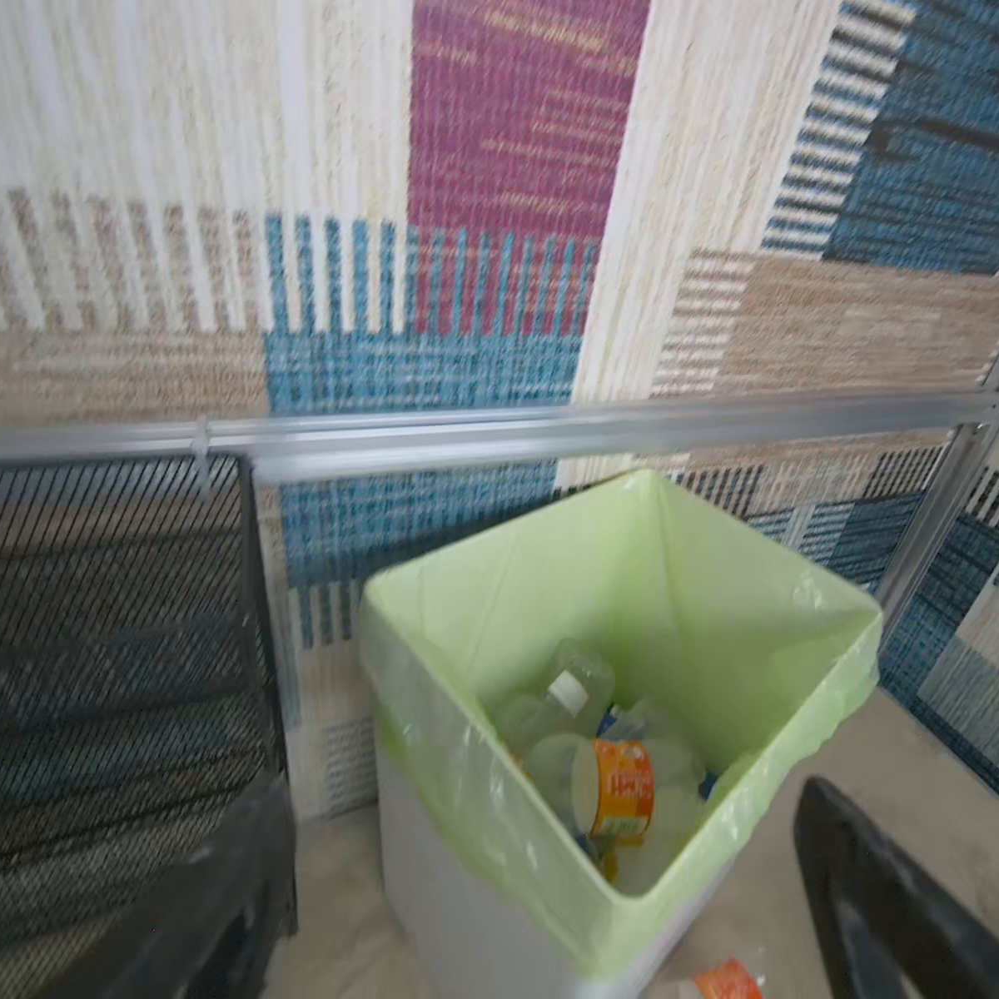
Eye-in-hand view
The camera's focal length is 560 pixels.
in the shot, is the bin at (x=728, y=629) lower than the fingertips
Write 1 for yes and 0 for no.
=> 0
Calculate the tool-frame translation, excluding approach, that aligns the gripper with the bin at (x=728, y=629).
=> Right by 15.7 centimetres, then down by 22.2 centimetres
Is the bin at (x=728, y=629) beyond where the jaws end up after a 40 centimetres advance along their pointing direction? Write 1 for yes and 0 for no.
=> 0
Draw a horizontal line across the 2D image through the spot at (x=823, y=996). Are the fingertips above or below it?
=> Above
